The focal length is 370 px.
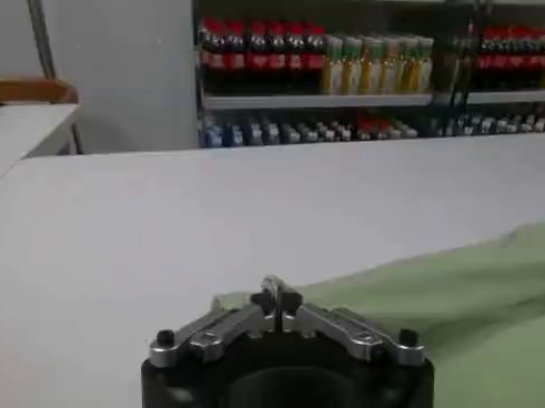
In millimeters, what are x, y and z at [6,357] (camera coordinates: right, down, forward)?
(-175, 101, 229)

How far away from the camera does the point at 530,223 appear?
42.0 centimetres

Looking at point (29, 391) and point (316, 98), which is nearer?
point (29, 391)

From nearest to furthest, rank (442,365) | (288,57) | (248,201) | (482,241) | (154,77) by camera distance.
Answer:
(442,365)
(482,241)
(248,201)
(288,57)
(154,77)

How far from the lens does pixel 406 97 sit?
4.705 feet

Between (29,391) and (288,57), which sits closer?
(29,391)

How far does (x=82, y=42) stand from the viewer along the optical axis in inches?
62.84

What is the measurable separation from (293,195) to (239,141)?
96.1 cm

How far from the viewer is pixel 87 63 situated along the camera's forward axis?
1.638 metres

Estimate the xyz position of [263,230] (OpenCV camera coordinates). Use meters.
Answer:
(-0.010, 0.027, 0.385)

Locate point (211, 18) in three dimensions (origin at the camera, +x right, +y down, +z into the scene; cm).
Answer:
(-25.0, -75.4, 147.9)

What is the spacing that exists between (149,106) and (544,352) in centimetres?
181.3

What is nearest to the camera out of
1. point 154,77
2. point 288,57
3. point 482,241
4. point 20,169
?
point 482,241

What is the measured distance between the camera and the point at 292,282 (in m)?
0.311

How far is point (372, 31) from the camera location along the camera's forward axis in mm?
1687

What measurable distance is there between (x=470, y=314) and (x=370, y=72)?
1263 mm

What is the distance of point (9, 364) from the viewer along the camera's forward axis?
0.225 metres

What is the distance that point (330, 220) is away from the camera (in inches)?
16.12

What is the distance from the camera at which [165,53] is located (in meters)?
1.686

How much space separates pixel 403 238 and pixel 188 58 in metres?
1.599

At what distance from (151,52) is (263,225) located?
157.1cm

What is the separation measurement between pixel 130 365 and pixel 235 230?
180mm

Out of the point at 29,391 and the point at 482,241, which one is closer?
the point at 29,391
